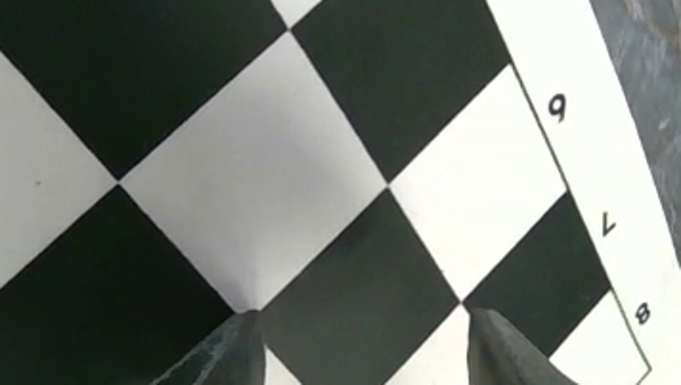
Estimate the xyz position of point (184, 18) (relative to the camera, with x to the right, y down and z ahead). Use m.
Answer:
(-0.023, -0.026, 0.127)

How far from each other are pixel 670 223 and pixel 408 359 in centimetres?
8.8

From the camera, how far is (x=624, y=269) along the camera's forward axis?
20.8cm

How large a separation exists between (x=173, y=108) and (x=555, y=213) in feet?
0.315

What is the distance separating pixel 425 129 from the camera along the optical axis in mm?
159

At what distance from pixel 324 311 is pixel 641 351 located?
0.111 m

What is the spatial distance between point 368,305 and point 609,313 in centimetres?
8.0

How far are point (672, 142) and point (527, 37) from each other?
62mm

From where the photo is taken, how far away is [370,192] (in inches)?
6.14

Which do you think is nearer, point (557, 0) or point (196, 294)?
point (196, 294)

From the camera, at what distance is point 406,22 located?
0.150 metres

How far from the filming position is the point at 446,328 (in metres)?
0.178

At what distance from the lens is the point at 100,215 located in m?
0.128

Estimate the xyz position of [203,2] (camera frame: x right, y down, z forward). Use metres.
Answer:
(-0.021, -0.029, 0.128)

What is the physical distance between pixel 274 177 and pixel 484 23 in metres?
0.052

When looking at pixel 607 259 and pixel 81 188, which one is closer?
pixel 81 188

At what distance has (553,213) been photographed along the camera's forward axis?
187mm

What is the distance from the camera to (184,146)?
13.3cm

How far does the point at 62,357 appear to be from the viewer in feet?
0.430

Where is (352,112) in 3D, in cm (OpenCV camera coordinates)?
(0.2, -1.4, 14.9)

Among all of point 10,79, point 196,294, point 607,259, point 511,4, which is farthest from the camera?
point 607,259

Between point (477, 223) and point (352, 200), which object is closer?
point (352, 200)

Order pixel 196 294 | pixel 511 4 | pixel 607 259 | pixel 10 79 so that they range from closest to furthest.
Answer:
pixel 10 79 → pixel 196 294 → pixel 511 4 → pixel 607 259
